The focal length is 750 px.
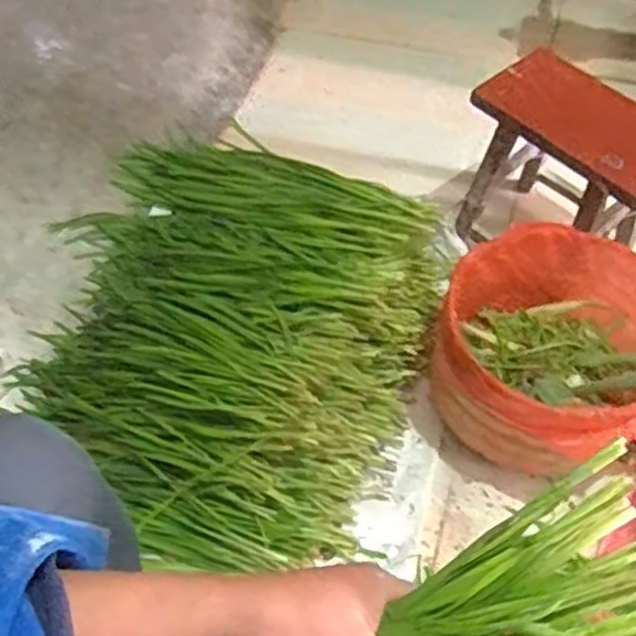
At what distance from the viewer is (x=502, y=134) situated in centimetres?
107.5

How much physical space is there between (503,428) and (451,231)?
1.383 feet

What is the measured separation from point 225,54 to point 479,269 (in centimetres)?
76.2

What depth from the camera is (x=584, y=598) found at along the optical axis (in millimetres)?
378

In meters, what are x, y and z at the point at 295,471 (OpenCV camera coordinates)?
(-0.028, 0.188, 0.908)

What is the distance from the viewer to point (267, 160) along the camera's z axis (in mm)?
1294

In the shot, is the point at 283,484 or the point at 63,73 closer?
the point at 283,484

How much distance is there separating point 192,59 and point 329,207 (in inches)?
18.53

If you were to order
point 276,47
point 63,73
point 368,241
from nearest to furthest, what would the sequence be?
point 368,241
point 63,73
point 276,47

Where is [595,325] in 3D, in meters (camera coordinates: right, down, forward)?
(0.371, 0.012, 1.038)

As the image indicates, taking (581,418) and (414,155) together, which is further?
(414,155)

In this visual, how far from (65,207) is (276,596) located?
0.951 metres

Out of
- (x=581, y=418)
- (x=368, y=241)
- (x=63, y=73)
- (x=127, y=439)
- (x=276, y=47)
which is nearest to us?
(x=581, y=418)

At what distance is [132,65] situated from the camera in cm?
133.0

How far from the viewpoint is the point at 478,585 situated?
15.50 inches

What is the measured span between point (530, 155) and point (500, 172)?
87 mm

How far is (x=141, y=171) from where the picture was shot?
1.273 meters

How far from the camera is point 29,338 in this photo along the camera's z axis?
1.081 m

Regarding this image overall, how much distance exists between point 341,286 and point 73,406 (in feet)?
1.279

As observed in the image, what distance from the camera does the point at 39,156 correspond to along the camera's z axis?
4.119 feet

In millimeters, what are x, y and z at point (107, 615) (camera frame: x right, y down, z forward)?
(-113, 160, 388)

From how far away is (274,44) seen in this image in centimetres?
153.6

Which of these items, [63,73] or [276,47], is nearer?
[63,73]
